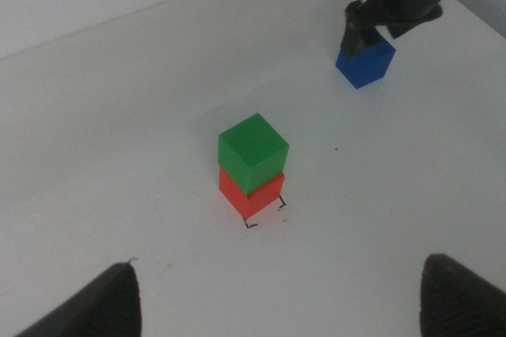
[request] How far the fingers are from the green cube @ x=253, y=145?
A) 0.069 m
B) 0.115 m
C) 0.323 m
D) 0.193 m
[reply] C
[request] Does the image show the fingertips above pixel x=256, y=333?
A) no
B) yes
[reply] B
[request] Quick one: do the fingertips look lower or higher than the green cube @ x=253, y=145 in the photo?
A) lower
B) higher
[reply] A
